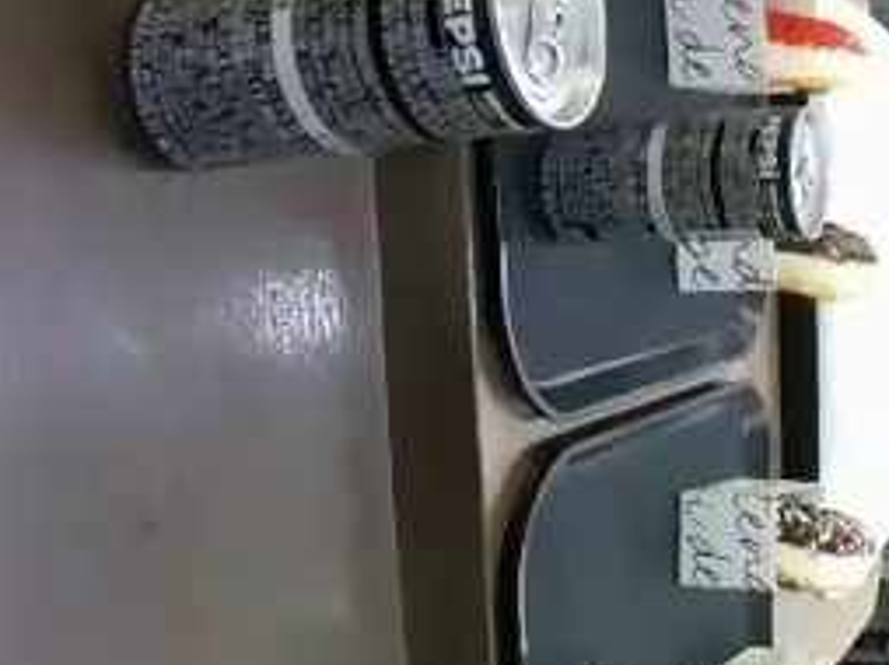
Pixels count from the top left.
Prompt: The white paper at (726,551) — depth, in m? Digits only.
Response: 0.695

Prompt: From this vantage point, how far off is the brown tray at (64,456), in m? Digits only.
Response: 0.287

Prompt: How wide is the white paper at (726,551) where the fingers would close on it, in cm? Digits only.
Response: 5.0

